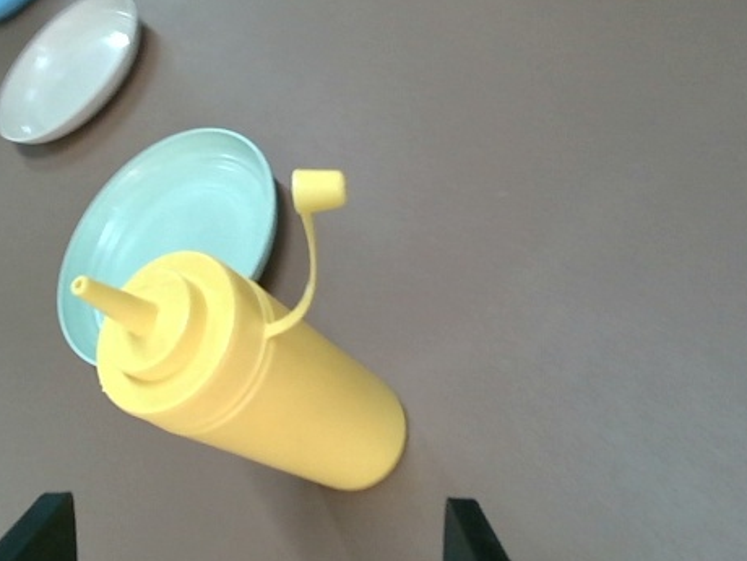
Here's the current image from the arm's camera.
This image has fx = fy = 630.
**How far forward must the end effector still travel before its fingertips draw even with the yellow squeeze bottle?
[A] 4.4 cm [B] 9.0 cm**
[A] 4.4 cm

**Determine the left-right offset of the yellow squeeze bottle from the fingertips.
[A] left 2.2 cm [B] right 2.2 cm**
[A] left 2.2 cm

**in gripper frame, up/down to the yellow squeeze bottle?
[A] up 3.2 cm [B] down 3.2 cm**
[A] up 3.2 cm

